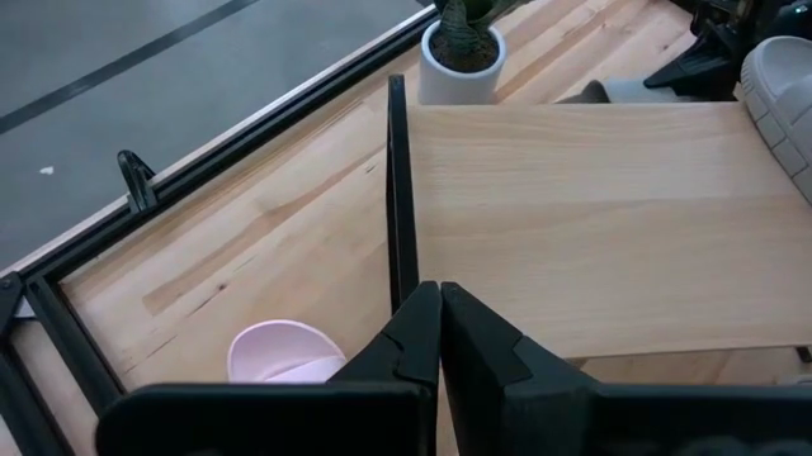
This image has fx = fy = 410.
Operator: Where's the grey slide at column 777, row 69 relative to the claw, left or right?
Options: left | right
Robot: right
Operator: Where do I need to move, side to side and up and down, to be pointing at the small potted plant?
Options: left by 1.9 inches, down by 3.5 inches | right by 1.9 inches, up by 3.5 inches | right by 1.9 inches, down by 3.5 inches | left by 1.9 inches, up by 3.5 inches
Robot: right by 1.9 inches, up by 3.5 inches
Operator: Depth reading at the grey slide at column 777, row 69?
Options: 25.2 inches | 12.4 inches
Robot: 12.4 inches
Operator: Looking at this wrist-camera photo, should the end effector go up or down to be pointed right at the grey slide at column 777, row 69?
Options: down | up
Robot: up
Operator: What distance separates the small potted plant from the camera?
Options: 8.1 inches | 36.6 inches | 17.2 inches
Robot: 17.2 inches
